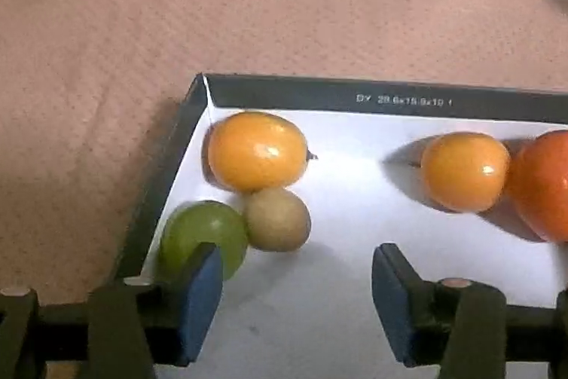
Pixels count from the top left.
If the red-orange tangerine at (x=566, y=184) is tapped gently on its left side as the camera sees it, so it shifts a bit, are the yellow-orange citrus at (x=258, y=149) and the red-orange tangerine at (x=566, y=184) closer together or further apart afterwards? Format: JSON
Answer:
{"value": "further apart"}
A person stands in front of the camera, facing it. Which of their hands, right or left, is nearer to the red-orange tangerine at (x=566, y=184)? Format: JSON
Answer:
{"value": "left"}
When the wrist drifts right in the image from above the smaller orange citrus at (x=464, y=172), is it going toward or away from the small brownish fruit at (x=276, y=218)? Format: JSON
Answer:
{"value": "away from"}
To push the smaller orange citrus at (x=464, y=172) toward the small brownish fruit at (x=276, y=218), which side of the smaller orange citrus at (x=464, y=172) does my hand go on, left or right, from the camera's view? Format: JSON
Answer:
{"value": "right"}
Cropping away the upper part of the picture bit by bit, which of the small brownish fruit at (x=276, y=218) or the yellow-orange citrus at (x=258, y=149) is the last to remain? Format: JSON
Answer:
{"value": "the small brownish fruit"}
